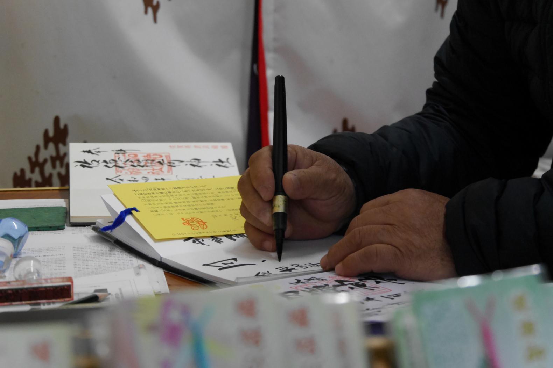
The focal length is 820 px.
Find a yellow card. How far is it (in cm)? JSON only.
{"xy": [185, 206], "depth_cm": 76.6}
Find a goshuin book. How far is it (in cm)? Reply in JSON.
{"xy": [137, 170], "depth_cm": 87.8}
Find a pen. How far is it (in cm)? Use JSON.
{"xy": [279, 164], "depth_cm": 70.9}
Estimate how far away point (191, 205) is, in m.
0.771
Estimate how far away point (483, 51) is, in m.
0.901
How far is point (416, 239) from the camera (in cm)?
63.5
